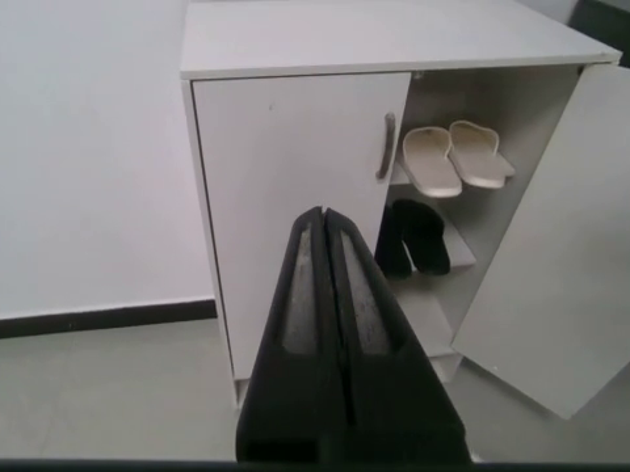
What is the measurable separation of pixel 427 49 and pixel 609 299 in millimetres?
547

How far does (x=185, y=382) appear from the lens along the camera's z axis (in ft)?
3.704

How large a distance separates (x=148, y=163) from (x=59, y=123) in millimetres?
183

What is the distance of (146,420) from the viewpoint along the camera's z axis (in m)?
1.052

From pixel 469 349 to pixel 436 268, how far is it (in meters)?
0.255

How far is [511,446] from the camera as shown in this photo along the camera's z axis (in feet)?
3.588

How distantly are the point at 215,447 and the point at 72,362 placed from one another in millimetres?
479

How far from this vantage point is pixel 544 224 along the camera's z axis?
77.1cm

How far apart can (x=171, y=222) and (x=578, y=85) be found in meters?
0.842

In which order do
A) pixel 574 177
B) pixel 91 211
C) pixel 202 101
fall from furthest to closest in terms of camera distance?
1. pixel 91 211
2. pixel 574 177
3. pixel 202 101

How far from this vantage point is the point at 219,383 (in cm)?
113.3

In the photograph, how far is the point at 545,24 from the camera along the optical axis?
2.231 feet

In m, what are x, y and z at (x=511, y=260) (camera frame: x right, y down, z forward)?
(0.375, 0.047, 0.847)

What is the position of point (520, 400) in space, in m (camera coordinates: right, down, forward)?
(0.553, 0.447, 1.184)

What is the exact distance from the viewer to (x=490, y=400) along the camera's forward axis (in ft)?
3.860

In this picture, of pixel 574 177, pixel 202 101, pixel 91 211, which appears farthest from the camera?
pixel 91 211

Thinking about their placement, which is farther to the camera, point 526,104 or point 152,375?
point 152,375

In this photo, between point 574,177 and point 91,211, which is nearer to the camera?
point 574,177

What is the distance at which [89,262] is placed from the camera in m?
1.060

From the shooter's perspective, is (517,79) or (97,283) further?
(97,283)

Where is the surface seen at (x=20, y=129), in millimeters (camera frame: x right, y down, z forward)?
(-583, -212, 806)

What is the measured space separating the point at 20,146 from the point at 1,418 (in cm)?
70.9

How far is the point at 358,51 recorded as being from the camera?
1.791ft
